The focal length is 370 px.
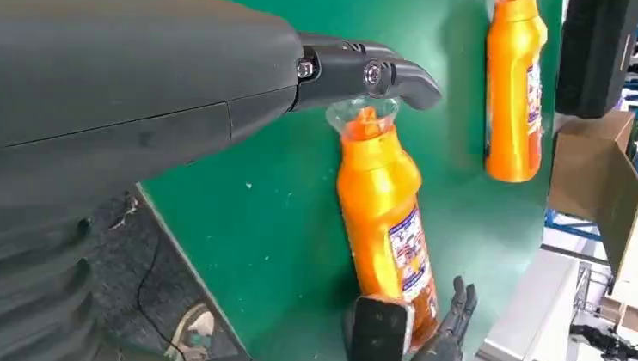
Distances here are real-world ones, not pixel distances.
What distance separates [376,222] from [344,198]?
37 mm

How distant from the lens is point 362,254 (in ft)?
1.219

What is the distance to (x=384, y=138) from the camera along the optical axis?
12.73 inches

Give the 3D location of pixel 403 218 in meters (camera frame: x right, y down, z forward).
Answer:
(0.082, 0.037, 0.353)

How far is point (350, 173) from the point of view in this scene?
33.8cm

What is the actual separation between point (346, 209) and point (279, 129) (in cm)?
10.4

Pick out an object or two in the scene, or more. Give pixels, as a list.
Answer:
- black case (598, 47)

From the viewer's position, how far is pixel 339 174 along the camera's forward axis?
1.165 feet

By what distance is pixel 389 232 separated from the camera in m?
0.351

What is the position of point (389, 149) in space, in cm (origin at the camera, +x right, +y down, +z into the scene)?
(6.3, -2.8, 32.8)

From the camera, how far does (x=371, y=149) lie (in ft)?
1.057

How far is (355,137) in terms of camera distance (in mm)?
321

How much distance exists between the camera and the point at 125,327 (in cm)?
114.3
